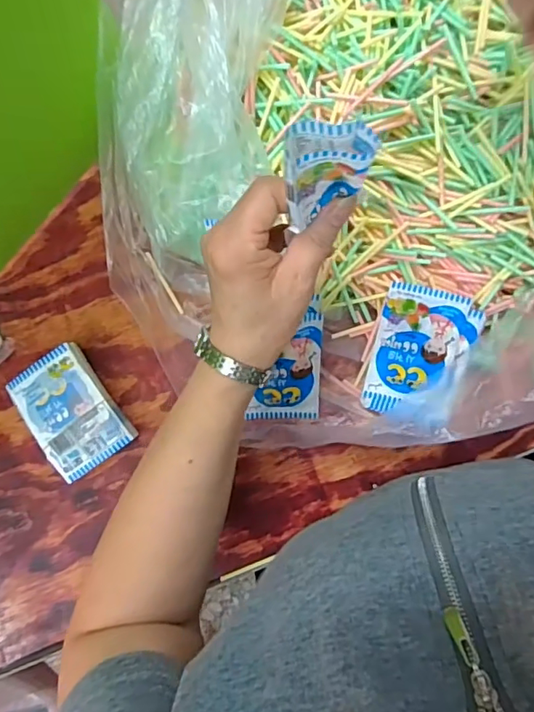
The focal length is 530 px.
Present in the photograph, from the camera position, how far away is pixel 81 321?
501 mm

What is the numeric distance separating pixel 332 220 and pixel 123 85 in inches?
8.24

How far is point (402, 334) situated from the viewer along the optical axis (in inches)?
17.61

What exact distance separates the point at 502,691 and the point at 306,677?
0.08 meters

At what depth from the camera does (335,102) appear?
1.336ft

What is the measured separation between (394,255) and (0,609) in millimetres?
480

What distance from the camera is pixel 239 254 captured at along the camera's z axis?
277 mm

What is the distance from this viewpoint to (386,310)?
0.44m

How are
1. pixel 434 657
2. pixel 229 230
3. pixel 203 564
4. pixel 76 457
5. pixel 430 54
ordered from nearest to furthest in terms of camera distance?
pixel 434 657
pixel 229 230
pixel 203 564
pixel 430 54
pixel 76 457

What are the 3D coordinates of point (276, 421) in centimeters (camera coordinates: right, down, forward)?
(0.9, 5.9, 48.1)

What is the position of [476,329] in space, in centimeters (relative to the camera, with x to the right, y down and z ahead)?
(17.4, -2.3, 43.5)

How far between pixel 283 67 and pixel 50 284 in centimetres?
28.9

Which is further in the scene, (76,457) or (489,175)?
(76,457)

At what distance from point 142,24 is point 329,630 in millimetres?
390

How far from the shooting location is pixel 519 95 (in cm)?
38.4

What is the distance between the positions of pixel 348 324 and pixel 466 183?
149mm

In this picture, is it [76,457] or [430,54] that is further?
[76,457]

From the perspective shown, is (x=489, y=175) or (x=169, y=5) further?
(x=489, y=175)

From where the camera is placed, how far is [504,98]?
15.33 inches

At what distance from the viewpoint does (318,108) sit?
412 millimetres

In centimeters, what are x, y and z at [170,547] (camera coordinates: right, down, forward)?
(-6.0, 11.9, 33.6)

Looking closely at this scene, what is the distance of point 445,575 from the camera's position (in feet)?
0.79

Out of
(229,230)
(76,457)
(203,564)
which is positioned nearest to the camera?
(229,230)
